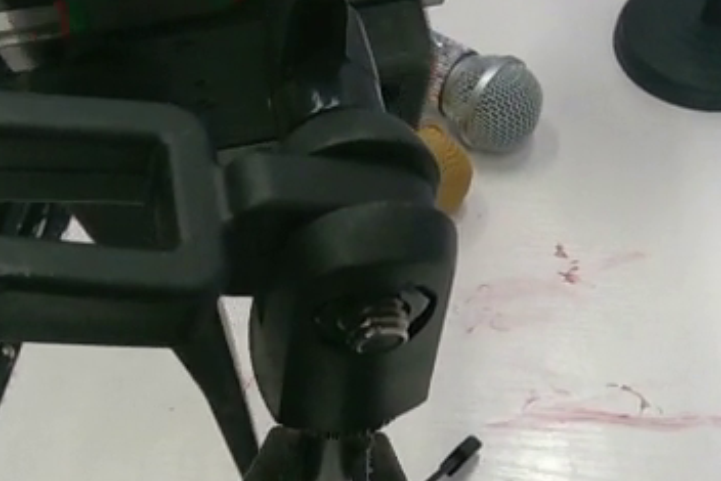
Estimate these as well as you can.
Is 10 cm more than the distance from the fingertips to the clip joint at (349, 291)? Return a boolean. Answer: True
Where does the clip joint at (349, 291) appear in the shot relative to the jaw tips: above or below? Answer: Above
